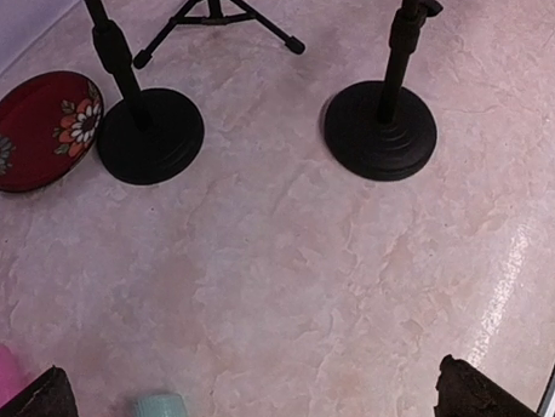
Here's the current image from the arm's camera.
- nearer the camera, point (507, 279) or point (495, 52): point (507, 279)
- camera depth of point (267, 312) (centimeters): 34.3
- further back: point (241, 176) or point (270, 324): point (241, 176)
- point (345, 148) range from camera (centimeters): 39.2
